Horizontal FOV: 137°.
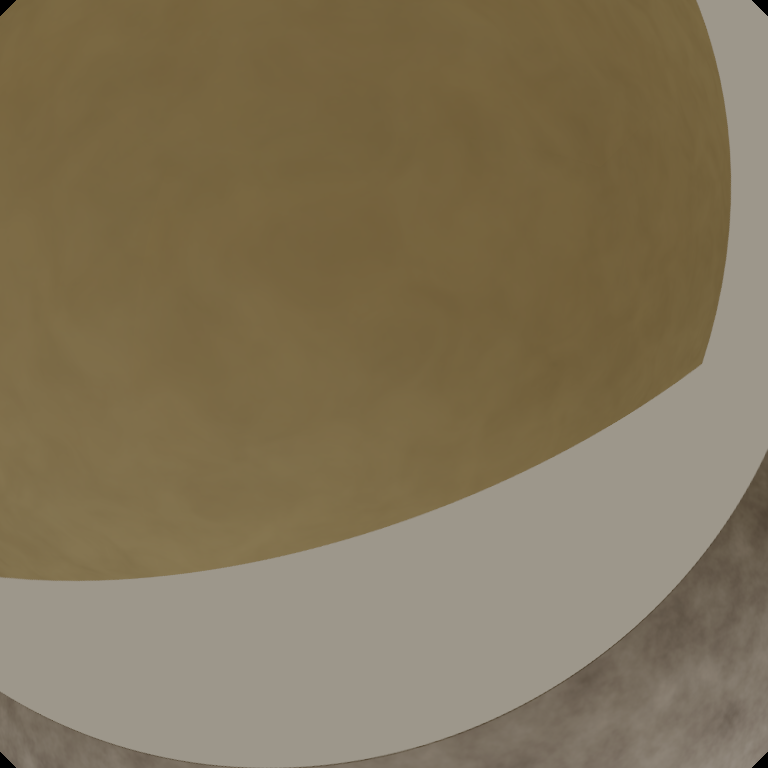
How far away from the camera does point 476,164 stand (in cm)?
78.2

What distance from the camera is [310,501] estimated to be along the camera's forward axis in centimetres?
125.1

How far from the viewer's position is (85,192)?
0.485m

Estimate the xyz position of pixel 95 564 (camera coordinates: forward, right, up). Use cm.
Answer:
(110.2, -167.4, -104.7)

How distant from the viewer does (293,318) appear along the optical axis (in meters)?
0.874

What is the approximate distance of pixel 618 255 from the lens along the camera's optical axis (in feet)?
3.608

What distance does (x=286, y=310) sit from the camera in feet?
2.809

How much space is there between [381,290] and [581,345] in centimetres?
100.0

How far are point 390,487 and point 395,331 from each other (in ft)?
2.324

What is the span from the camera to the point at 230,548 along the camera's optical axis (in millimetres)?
1277

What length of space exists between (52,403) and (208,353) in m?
0.701

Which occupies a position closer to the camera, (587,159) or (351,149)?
(351,149)

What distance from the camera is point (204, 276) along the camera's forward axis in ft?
2.414

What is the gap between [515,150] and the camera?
30.69 inches

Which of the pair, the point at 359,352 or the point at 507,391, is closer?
the point at 359,352

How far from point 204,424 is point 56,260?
0.739 meters

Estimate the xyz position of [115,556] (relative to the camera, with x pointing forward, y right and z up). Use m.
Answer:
(1.112, -1.443, -0.927)

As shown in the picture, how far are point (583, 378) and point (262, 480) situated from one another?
1.548m

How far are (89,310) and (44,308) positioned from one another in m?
0.200

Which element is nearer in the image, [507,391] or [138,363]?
[138,363]

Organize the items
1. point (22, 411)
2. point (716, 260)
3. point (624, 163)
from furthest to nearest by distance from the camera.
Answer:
point (716, 260) → point (624, 163) → point (22, 411)

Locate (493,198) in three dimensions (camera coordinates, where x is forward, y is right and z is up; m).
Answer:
(0.851, 0.344, 0.583)

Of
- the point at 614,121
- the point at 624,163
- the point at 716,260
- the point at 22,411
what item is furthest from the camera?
the point at 716,260
